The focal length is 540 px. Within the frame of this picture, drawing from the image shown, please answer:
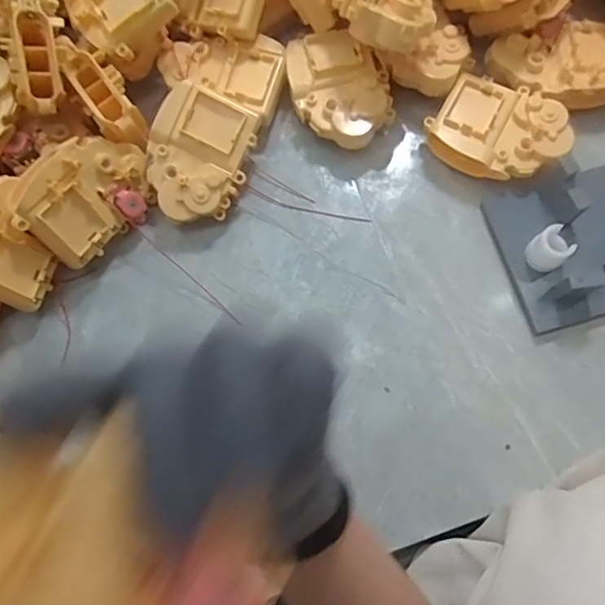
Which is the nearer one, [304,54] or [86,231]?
[86,231]

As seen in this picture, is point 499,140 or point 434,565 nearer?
point 434,565

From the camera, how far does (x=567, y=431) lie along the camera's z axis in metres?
0.38

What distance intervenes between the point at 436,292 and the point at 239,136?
187 mm

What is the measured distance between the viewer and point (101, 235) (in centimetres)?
39.6

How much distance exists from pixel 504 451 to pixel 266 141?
0.975 feet

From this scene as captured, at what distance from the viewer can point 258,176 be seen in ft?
1.43

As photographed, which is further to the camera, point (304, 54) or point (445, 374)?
point (304, 54)

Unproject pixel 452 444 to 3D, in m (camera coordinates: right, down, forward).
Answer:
(0.104, 0.099, 0.375)

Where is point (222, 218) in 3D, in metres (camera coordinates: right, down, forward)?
(-0.061, -0.064, 0.416)

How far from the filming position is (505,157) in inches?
15.84

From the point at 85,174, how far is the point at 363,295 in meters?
0.22

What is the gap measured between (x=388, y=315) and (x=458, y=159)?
12.9 centimetres

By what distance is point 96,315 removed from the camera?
0.41 metres

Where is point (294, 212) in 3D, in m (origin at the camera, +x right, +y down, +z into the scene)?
(-0.006, -0.071, 0.427)

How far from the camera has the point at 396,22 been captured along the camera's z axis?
0.36m

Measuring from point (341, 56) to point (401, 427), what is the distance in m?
0.29

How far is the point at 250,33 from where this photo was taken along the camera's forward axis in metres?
0.42

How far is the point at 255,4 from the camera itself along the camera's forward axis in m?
0.41

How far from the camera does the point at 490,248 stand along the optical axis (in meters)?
0.41

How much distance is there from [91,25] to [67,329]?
224mm
